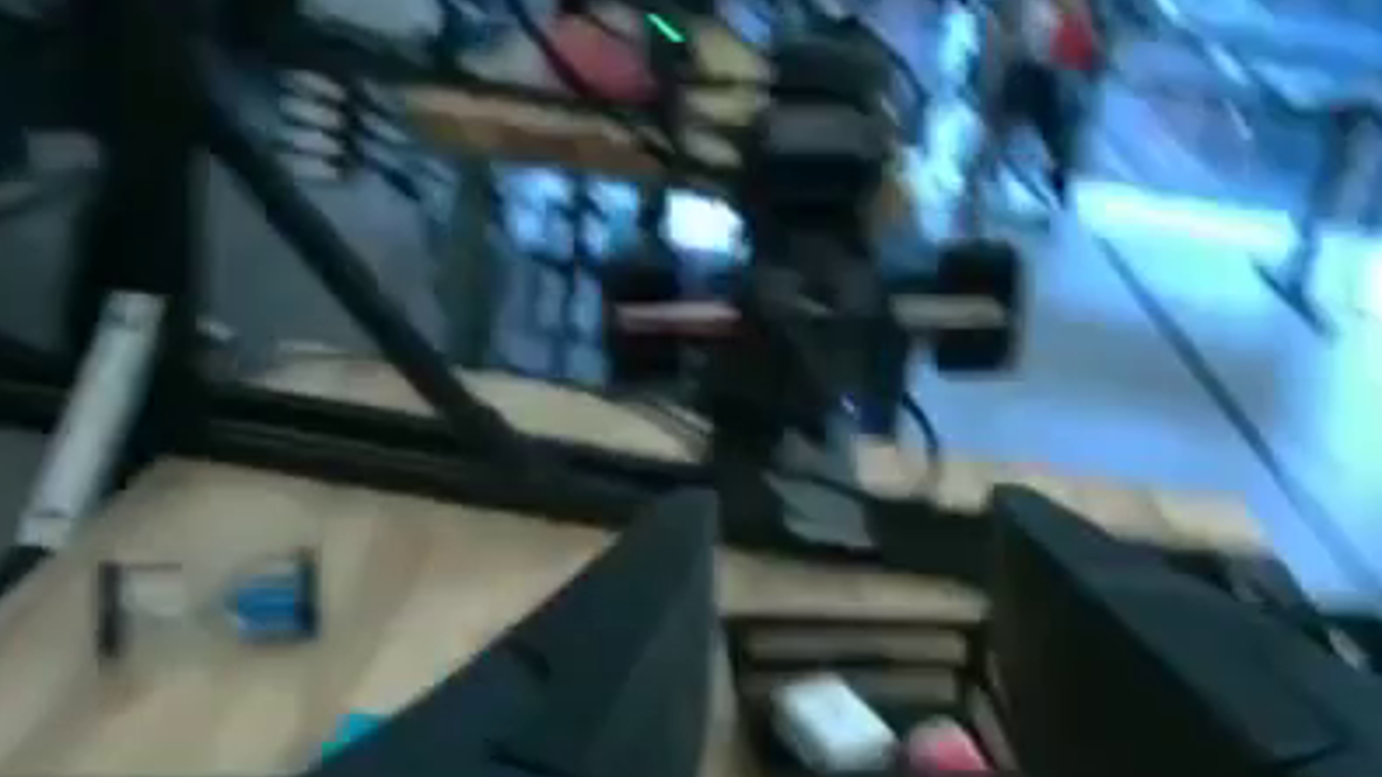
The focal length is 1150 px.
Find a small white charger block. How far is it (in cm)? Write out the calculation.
Position in the image: (834, 729)
Edges: (787, 682), (873, 769)
Span in pixels = √((873 - 787)² + (769 - 682)²) = 122 px
Physical span ≈ 6.1 cm
Distance from the camera = focal length · physical span / span in pixels = 1150 · 6.1 / 122 = 57.5 cm
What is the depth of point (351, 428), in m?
0.75
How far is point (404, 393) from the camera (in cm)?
80.2
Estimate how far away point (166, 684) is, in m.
0.54
